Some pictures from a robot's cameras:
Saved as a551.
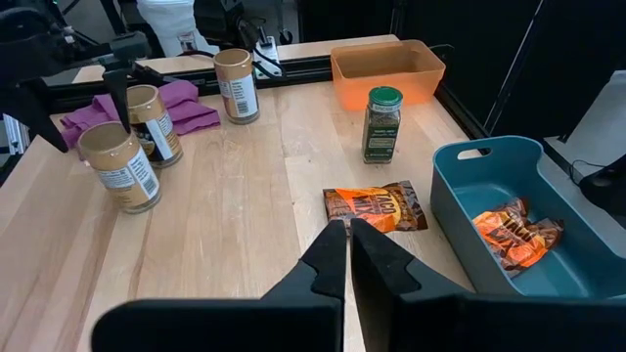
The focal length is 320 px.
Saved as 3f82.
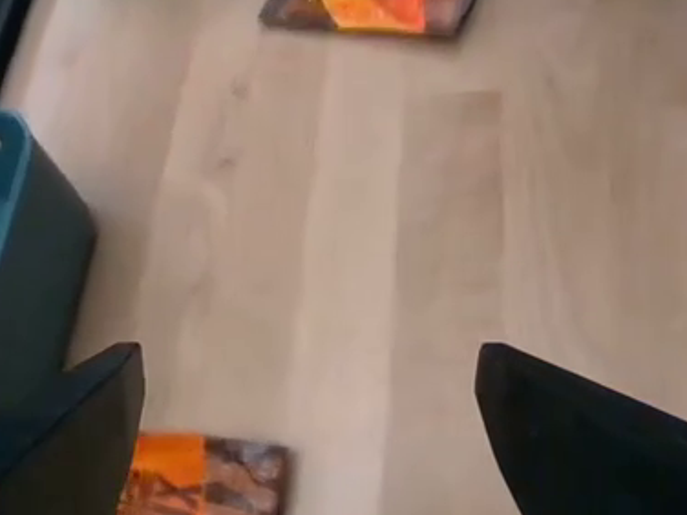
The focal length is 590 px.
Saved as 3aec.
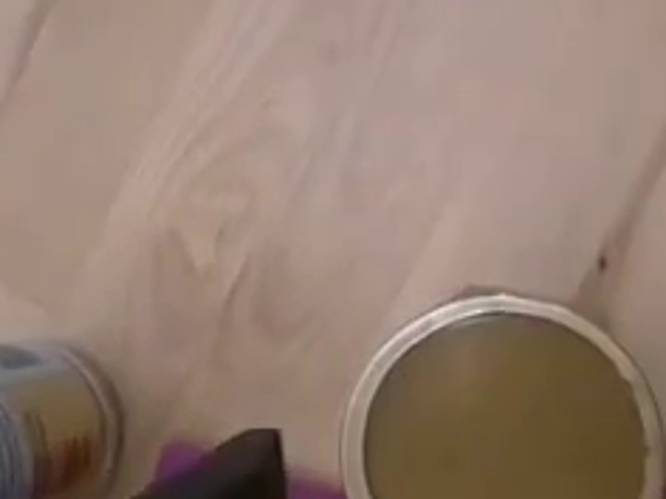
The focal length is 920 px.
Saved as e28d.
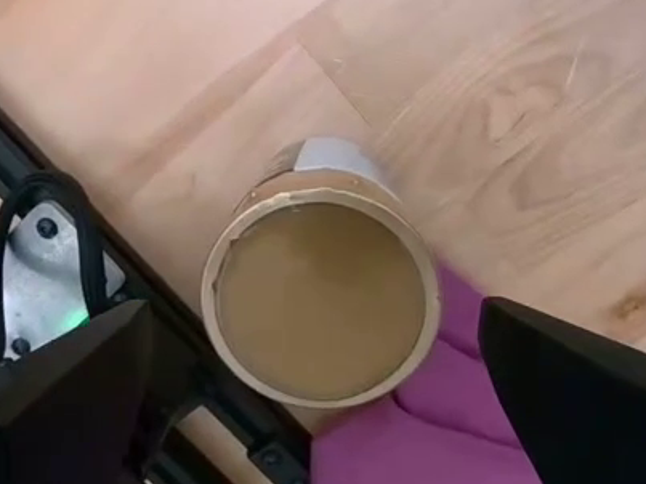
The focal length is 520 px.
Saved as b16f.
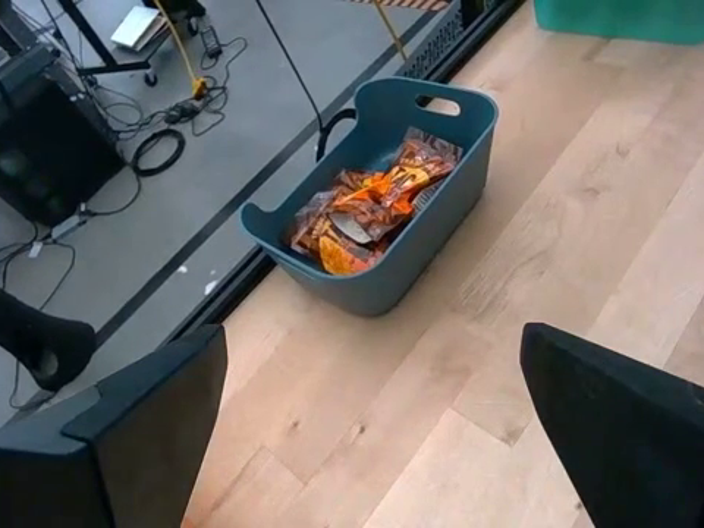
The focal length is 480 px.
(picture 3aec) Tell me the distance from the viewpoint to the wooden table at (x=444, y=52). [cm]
27.5 centimeters
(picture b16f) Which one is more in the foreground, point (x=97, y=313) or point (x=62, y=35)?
point (x=97, y=313)
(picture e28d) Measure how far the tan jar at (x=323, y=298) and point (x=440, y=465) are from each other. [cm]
14.2 centimeters
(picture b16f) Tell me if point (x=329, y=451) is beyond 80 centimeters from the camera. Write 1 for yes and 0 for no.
0
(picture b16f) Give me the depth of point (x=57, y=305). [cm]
185.1 centimeters
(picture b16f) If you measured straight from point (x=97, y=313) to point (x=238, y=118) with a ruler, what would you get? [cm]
111.5 centimeters
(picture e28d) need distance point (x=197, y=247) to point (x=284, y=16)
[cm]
11.0 centimeters
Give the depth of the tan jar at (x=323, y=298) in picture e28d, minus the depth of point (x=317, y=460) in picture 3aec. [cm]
-15.1 centimeters
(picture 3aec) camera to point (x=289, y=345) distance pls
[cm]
28.4 centimeters
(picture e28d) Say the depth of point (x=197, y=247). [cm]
24.4 centimeters
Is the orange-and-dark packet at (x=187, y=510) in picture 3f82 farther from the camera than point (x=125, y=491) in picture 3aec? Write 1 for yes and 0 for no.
0
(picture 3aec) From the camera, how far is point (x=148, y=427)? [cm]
29.4 centimeters
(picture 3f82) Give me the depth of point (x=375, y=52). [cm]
34.4 centimeters
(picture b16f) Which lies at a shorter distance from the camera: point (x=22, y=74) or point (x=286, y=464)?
point (x=286, y=464)
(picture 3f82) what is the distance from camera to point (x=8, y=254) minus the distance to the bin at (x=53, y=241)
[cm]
-3.8 centimeters
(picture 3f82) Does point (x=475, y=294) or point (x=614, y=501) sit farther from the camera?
point (x=475, y=294)
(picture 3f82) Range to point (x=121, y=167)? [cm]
35.5 centimeters
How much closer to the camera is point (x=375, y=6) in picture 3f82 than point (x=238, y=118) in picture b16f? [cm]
192.7 centimeters
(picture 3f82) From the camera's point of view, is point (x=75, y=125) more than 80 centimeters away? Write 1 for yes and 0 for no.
0
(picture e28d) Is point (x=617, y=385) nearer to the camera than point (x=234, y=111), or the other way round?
point (x=617, y=385)
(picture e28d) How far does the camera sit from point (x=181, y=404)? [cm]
23.5 centimeters
